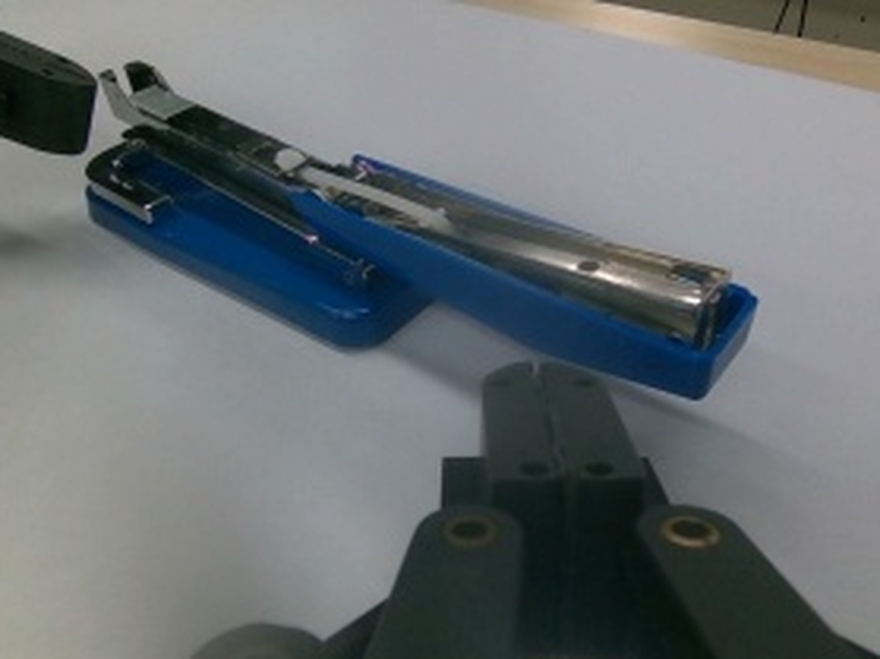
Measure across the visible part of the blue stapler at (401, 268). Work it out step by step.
Physical span ~ 4.3 cm
Edge pixels: (376, 342), (433, 181)
Span in pixels = sqrt((433 - 376)**2 + (342 - 181)**2) = 171 px
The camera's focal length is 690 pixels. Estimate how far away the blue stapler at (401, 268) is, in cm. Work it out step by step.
Depth = focal length * physical span / span in pixels = 690 * 4.3 / 171 = 17.4 cm
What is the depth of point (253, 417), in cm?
16.5
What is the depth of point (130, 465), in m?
0.157
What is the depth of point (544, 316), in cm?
14.3
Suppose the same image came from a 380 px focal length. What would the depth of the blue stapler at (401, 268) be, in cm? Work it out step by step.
Depth = focal length * physical span / span in pixels = 380 * 4.3 / 171 = 9.6 cm
